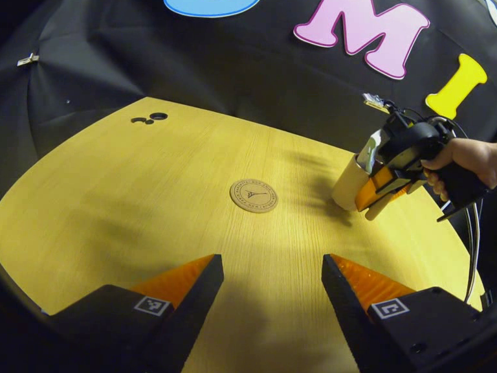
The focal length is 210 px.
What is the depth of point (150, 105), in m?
0.55
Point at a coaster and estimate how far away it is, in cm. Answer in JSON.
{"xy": [254, 195], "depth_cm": 36.8}
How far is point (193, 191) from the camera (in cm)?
32.8
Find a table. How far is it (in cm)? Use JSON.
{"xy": [121, 201], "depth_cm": 24.8}
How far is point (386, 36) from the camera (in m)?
0.41
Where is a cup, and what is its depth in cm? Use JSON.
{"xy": [347, 183], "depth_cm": 35.1}
